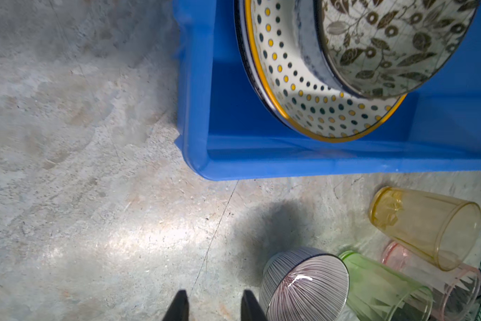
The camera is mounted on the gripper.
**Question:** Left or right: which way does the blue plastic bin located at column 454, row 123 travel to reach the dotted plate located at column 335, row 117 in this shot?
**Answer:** left

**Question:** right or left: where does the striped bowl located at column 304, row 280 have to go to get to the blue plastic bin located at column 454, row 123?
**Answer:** right

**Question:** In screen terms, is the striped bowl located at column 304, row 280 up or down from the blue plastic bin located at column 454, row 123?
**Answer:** down

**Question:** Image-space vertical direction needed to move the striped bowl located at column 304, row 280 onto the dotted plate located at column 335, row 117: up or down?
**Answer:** up

